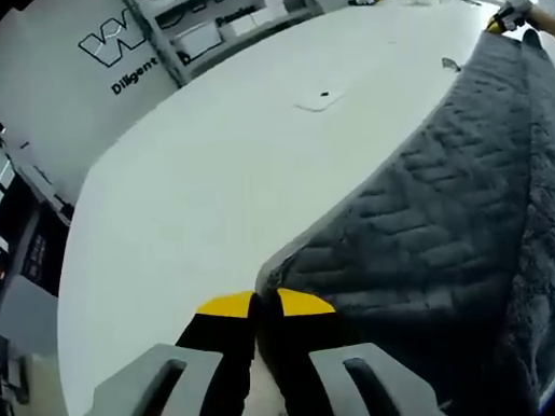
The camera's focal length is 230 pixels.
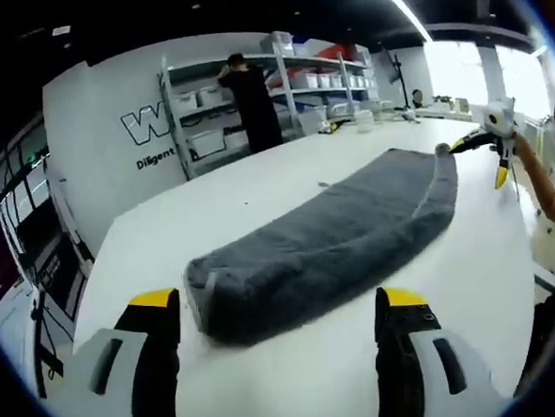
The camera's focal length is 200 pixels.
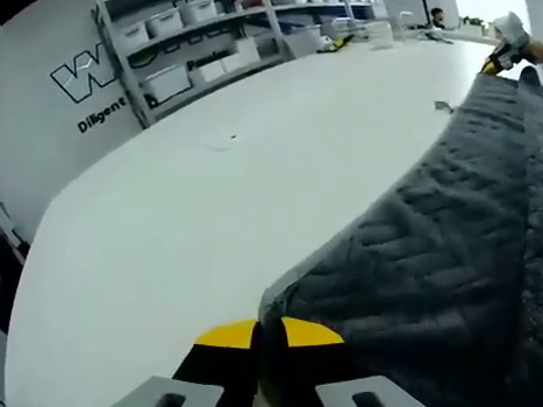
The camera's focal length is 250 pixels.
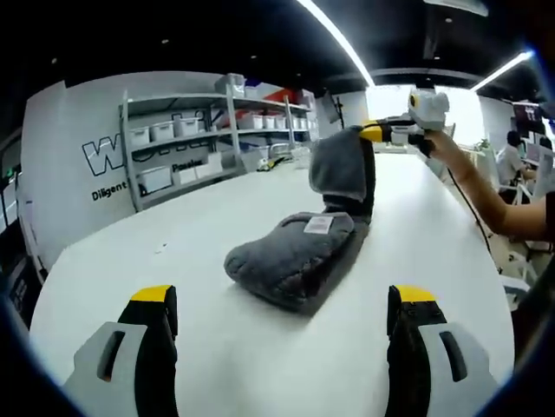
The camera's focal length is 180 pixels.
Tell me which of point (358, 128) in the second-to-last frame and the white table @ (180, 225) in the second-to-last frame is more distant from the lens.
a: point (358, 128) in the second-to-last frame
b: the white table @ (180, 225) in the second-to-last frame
a: point (358, 128) in the second-to-last frame
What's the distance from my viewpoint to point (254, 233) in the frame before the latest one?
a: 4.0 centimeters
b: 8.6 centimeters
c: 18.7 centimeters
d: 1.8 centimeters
c: 18.7 centimeters
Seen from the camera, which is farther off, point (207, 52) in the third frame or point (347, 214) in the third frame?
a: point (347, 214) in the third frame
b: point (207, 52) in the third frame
b: point (207, 52) in the third frame
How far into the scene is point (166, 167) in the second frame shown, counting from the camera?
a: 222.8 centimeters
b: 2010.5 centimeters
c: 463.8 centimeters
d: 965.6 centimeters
a: 222.8 centimeters
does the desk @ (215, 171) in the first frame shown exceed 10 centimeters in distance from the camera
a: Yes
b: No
a: Yes
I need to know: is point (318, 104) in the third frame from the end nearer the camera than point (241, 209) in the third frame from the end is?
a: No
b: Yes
a: No
